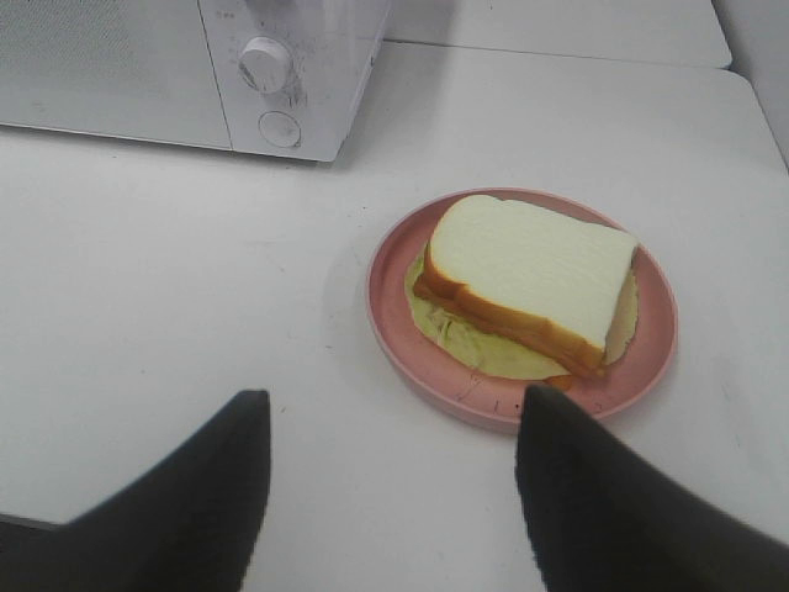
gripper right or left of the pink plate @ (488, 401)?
Left.

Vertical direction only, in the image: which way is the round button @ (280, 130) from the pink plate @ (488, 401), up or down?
Up.

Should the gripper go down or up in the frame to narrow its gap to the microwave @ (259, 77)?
Up.

